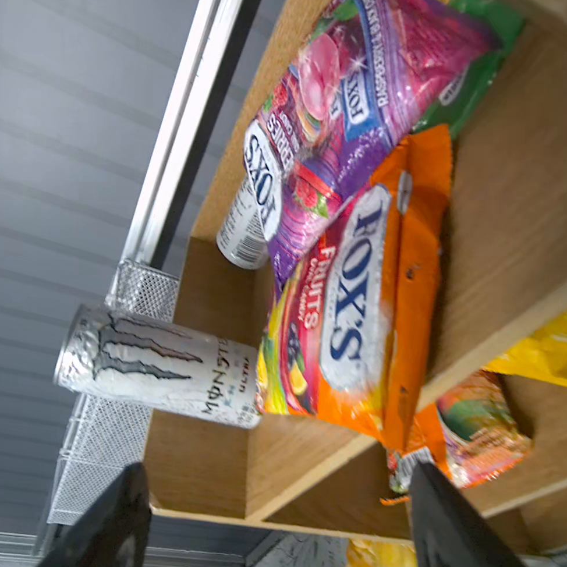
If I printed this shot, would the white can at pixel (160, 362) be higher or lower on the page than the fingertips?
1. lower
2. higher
2. higher
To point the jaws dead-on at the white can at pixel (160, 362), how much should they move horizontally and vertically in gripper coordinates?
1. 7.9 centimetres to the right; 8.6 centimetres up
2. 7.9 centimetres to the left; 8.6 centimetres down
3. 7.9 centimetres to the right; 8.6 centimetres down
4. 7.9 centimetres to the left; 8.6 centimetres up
2. 7.9 centimetres to the left; 8.6 centimetres down
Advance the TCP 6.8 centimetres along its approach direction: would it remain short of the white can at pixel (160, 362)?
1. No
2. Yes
2. Yes
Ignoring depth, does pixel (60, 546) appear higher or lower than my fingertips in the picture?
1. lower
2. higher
1. lower
